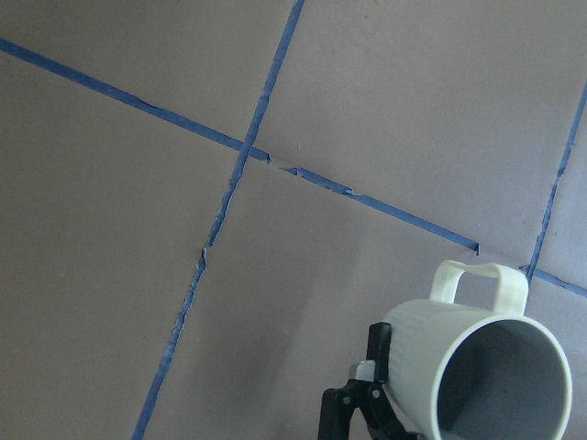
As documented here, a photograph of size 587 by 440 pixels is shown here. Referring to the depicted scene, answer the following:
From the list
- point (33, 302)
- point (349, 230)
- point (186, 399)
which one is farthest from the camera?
point (349, 230)

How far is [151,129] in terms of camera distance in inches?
15.74

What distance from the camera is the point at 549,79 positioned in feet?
1.79

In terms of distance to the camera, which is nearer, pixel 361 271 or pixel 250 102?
pixel 250 102

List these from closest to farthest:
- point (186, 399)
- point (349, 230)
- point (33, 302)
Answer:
point (33, 302), point (186, 399), point (349, 230)

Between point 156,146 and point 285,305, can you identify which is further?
point 285,305

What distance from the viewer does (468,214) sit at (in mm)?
513

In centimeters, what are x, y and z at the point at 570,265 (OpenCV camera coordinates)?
(36.7, 5.7, 56.6)

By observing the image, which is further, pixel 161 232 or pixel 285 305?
pixel 285 305

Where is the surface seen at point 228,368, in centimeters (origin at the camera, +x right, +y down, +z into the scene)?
(-6.5, 14.6, 42.7)

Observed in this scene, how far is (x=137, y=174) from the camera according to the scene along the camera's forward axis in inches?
15.61

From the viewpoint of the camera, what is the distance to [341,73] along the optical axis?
458 millimetres

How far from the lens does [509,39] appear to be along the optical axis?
0.53 metres

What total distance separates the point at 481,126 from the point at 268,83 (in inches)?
10.54

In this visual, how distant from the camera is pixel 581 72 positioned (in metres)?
0.56

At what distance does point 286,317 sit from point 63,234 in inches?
8.89

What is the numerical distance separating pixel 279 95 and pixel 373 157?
12.3cm

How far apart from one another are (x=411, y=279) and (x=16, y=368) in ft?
1.31

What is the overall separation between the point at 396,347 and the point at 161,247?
235 mm

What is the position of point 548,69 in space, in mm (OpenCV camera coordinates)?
(326, -197, 545)

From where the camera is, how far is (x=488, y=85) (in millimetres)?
517

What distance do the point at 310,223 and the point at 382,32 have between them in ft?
0.74

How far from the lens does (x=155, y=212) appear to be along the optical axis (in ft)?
1.32
